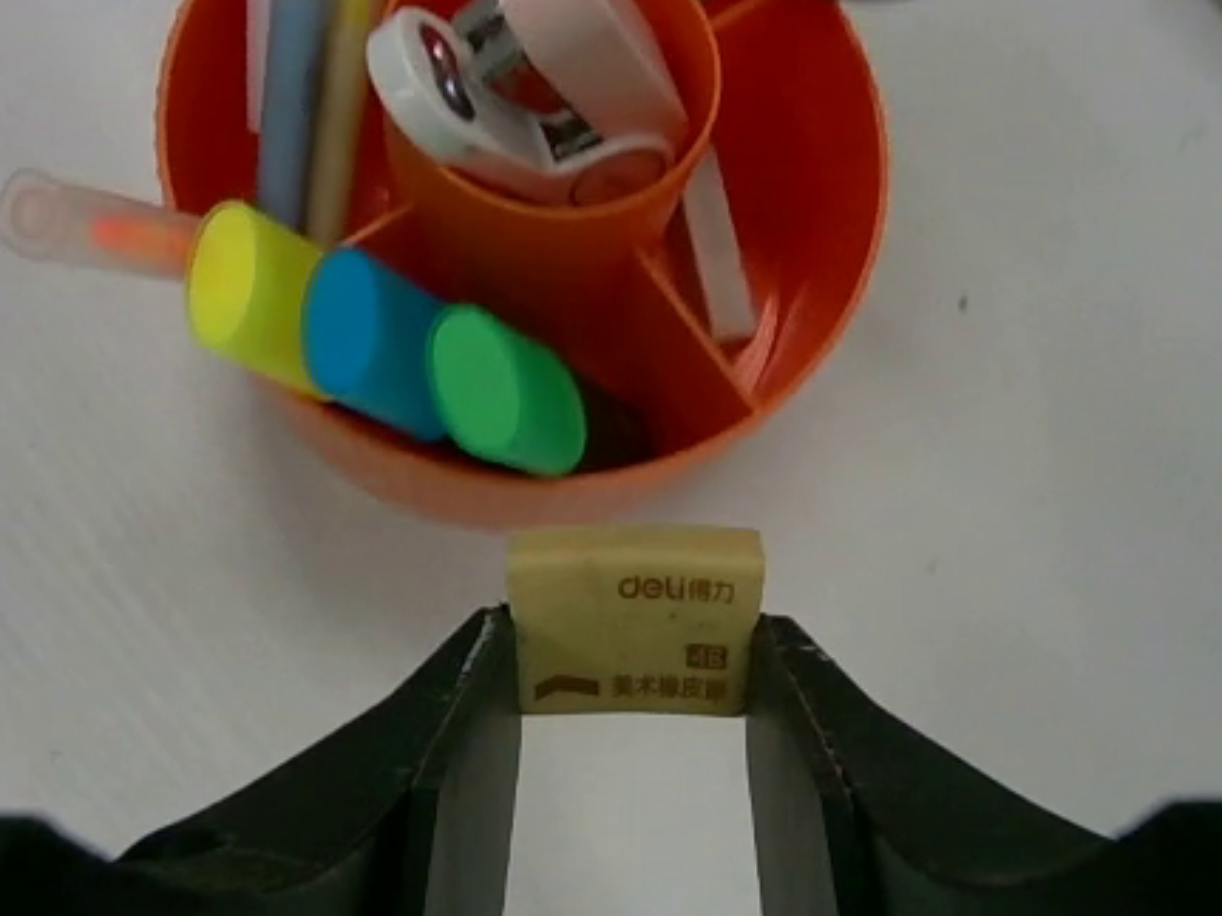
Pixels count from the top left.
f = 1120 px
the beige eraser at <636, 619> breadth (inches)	1.2
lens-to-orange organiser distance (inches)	10.3
